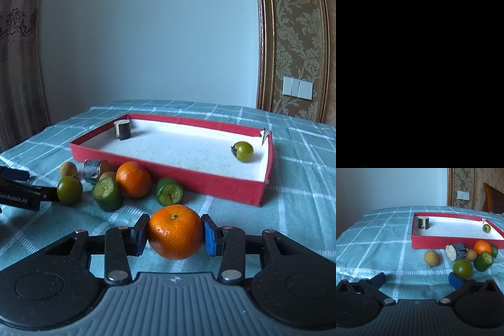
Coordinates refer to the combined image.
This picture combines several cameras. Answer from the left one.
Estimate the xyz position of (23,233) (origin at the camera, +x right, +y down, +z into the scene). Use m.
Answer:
(-0.170, 0.075, 0.171)

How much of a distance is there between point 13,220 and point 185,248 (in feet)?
0.752

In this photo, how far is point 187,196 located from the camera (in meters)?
0.230

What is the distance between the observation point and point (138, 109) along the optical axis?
2.018ft

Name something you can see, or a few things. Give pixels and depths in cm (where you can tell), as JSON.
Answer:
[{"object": "orange mandarin", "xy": [175, 231], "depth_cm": 11.0}, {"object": "small green tomato", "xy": [244, 151], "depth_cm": 27.4}, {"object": "red tray", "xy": [211, 185], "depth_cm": 21.5}, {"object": "dark cut cylinder", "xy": [123, 129], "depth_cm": 37.2}, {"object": "curtain", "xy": [4, 78]}]

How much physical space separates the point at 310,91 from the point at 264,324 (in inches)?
40.05

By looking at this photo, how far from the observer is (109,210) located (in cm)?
20.6

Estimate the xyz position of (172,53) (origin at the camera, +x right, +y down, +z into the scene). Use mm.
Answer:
(14, -542, 808)

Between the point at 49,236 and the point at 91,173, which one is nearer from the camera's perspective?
the point at 49,236

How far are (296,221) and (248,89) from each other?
2.707 ft

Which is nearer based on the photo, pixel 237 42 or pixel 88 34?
pixel 237 42

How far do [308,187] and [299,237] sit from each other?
0.355 ft

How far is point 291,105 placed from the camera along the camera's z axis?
750mm

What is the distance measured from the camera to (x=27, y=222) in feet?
0.611

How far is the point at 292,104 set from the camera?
74.8 cm

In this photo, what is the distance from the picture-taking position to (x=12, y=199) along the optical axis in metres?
0.147

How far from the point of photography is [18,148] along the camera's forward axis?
41.3 cm

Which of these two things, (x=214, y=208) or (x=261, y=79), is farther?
(x=261, y=79)
